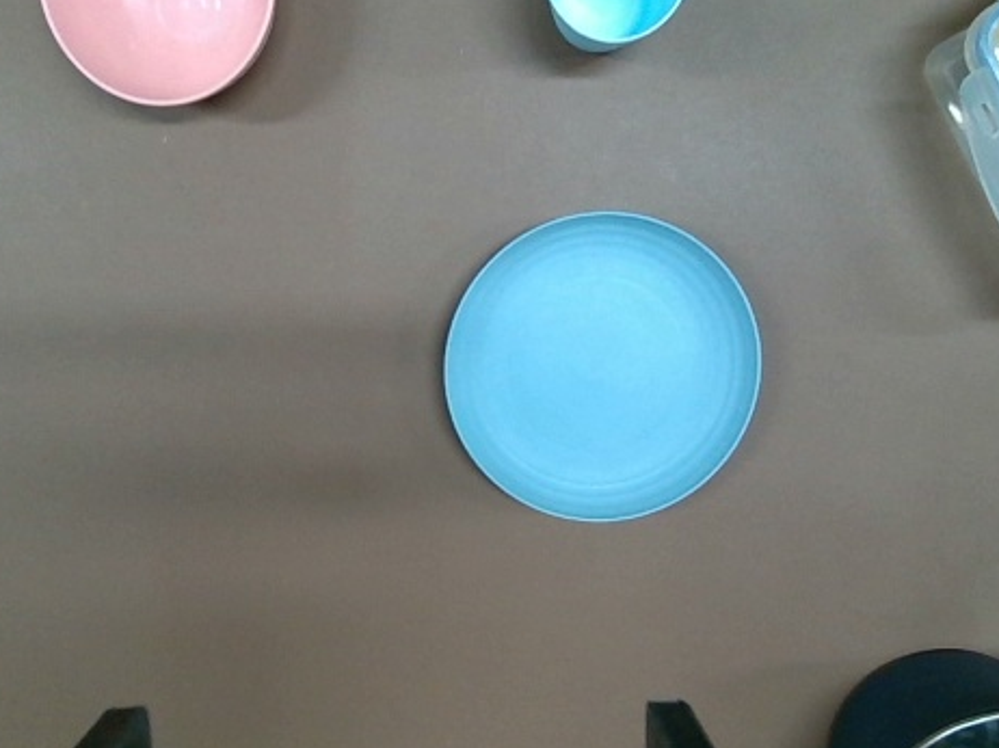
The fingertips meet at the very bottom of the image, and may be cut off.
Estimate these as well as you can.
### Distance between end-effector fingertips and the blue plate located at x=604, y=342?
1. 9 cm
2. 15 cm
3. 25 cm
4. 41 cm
4

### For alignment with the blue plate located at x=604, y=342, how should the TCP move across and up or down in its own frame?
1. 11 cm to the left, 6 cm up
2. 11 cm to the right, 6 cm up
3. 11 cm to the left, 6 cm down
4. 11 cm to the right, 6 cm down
2

